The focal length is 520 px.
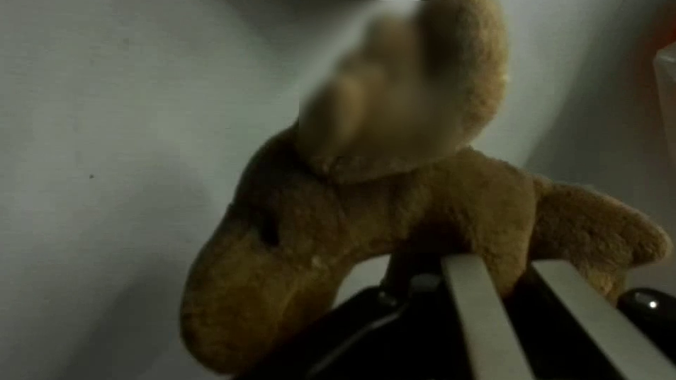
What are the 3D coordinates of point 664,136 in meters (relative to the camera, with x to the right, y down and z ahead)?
(0.166, -0.027, 0.250)

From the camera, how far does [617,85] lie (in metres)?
0.25

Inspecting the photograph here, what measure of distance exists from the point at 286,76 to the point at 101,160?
11.1 cm

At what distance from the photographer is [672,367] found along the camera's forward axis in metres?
0.08

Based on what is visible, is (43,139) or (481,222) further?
(43,139)

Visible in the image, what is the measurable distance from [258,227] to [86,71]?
7.71 inches

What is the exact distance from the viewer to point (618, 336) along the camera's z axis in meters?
0.10

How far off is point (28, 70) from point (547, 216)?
0.27 m

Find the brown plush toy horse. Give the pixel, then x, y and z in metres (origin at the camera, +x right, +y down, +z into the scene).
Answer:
(426,197), at (0.022, 0.002, 0.128)

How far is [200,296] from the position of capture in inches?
4.90

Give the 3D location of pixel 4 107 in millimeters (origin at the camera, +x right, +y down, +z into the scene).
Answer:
(-173, -43, 289)

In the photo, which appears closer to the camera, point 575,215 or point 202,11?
point 575,215

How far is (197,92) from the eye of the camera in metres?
0.27

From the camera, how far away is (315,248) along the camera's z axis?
12.6 centimetres

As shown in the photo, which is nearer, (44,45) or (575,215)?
(575,215)

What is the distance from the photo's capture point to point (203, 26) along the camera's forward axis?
10.36 inches

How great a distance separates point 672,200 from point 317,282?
224mm

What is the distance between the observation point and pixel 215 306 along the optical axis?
0.12 m
